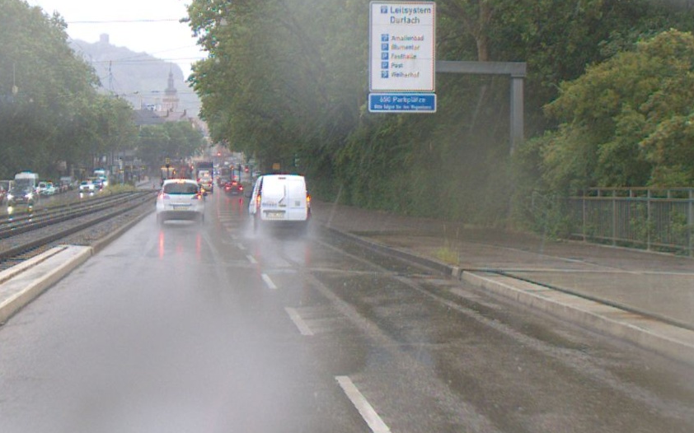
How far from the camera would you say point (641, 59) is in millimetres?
30325

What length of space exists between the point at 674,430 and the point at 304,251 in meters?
31.0

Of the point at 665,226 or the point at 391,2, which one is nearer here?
the point at 665,226

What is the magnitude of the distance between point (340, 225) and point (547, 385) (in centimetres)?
2873

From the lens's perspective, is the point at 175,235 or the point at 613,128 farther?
the point at 175,235

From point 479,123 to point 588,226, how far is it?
1150 centimetres

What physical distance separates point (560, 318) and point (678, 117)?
33.8ft

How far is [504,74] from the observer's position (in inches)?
1630

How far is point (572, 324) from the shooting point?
52.0 feet

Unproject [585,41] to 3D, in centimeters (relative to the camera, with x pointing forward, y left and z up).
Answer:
(4064, -716, 504)

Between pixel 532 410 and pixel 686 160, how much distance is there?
18696mm

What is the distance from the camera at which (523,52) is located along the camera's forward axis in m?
44.5

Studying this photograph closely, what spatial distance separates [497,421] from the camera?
8.88 meters

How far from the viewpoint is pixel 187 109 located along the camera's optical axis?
3828cm

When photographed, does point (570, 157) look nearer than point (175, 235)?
Yes

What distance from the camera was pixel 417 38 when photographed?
38760mm

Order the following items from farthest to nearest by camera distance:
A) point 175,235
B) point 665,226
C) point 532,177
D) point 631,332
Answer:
point 175,235
point 532,177
point 665,226
point 631,332

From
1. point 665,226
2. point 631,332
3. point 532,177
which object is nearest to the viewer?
point 631,332

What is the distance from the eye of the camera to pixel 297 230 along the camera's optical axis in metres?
38.9

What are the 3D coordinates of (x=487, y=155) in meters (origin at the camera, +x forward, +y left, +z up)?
(42.83, -4.45, 1.85)

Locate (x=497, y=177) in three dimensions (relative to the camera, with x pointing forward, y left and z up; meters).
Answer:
(40.40, -4.48, 1.12)

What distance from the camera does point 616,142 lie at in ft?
94.1

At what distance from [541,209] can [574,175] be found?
459 centimetres
